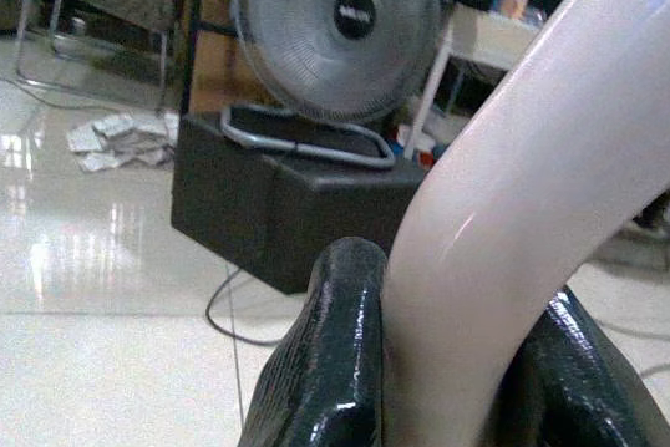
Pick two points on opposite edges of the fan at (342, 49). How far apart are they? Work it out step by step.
Actual size: about 39.2 cm
Endpoints: (239, 40), (429, 57)
Size in pixels = sqrt((429 - 239)^2 + (57 - 40)^2) = 191 px
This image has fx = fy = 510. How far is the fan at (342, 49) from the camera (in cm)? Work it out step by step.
Distance = focal length * actual size / size in pixels = 510 * 39.2 / 191 = 104.7 cm
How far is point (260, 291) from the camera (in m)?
1.082
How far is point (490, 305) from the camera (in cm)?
6.1
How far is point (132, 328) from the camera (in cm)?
91.6
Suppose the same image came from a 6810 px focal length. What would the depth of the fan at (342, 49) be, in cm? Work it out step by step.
Distance = focal length * actual size / size in pixels = 6810 * 39.2 / 191 = 1397.7 cm
